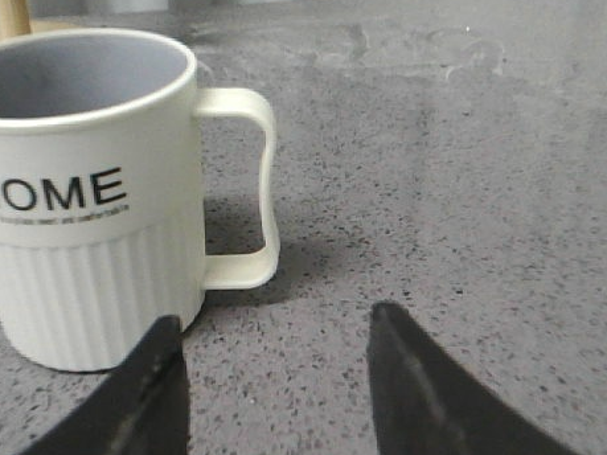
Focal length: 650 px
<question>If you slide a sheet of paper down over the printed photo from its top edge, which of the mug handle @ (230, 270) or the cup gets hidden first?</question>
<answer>the cup</answer>
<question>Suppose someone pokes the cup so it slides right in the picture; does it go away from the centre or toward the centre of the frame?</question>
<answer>toward the centre</answer>
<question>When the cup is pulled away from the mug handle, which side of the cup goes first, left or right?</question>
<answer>left</answer>
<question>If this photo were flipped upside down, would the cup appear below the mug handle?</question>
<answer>yes</answer>
